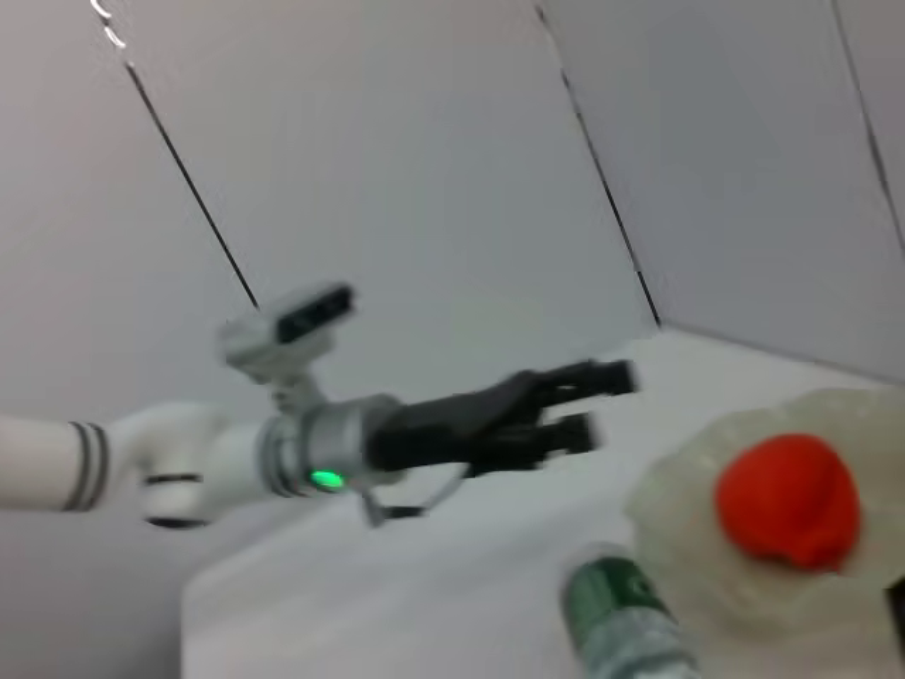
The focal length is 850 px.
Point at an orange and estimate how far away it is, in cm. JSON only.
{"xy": [788, 498], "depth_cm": 51.0}
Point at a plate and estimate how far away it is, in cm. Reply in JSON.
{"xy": [693, 488], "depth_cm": 58.5}
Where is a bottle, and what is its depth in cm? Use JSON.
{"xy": [622, 628], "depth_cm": 44.4}
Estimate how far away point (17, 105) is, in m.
0.744
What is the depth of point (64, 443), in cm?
57.8
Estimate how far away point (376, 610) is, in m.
0.693
